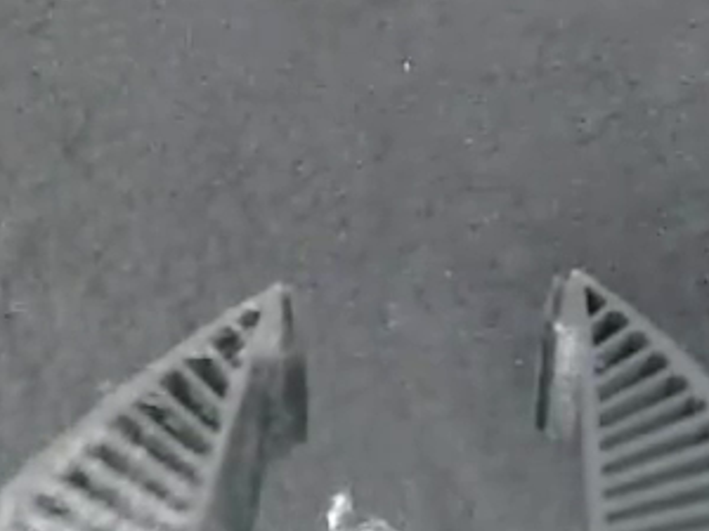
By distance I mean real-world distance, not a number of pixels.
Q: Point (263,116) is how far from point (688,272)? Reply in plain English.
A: Best guess: 89 mm.
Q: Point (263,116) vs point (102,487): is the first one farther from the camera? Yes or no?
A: yes
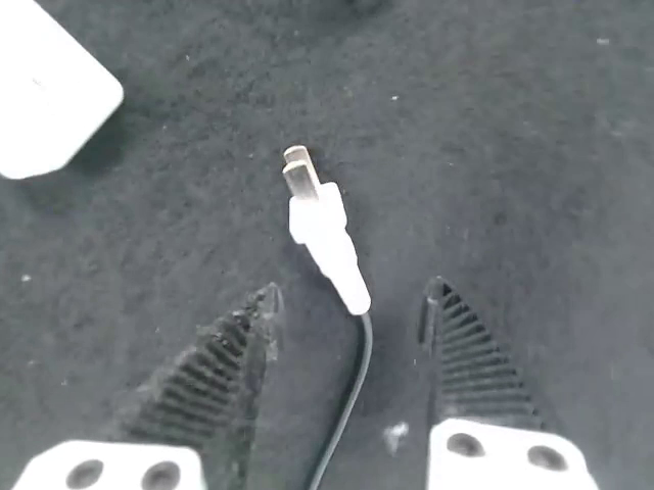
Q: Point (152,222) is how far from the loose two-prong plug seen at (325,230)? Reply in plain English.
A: Best guess: 49 mm.
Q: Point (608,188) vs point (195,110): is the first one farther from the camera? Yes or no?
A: yes
